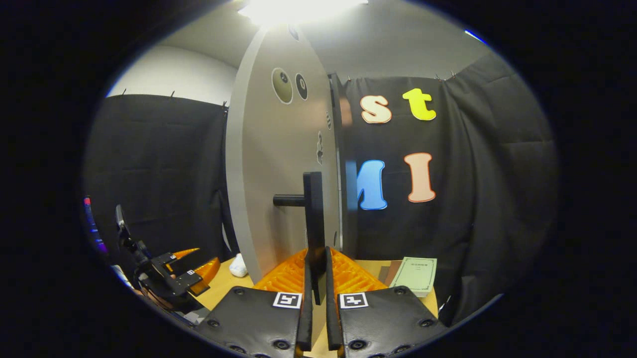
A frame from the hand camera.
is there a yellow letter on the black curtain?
Yes, there's a yellow letter t near the top.
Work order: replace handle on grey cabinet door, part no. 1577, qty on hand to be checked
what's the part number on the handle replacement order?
Part no. 1577
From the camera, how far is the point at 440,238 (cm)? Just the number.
66.3
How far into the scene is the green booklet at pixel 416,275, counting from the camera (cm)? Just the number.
42.2
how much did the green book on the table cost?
Can't tell from the photo.
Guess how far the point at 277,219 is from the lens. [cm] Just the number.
12.2
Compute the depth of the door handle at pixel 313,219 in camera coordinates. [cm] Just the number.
10.6
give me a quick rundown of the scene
A gripper with orange and black fingers is at a black handle on a tall grey panel or door with round stickers on it. Black curtains hang behind, with colourful cutout letters on the right-hand side. A second robot arm is at the lower left, and a pale green book lies on the table at the right.
